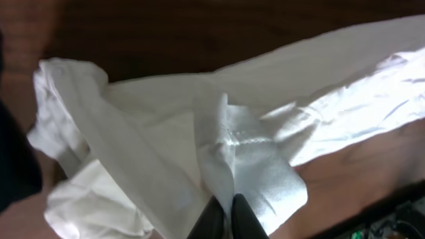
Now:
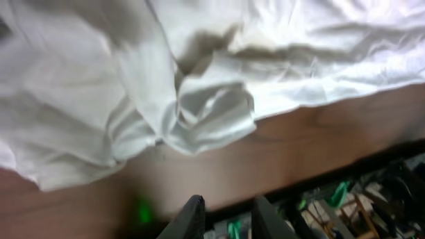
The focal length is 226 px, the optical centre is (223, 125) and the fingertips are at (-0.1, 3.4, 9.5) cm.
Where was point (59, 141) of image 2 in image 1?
[108, 220]
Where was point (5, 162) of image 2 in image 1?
out of view
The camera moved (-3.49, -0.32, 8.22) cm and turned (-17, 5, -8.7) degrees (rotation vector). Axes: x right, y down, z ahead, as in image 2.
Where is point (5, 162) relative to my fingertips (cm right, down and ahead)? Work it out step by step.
Match in image 1: out of view, so can't triangulate
Depth by eye ≈ 15.8 cm
Right of the camera ≈ -15.4 cm
Down from the camera ≈ 2.6 cm
Offset = (right, down, depth) - fingertips = (-15.4, 2.6, 15.8) - (-0.1, 3.4, 9.5) = (-15.3, -0.8, 6.3) cm
If I closed now, would that point be between the fingertips? no
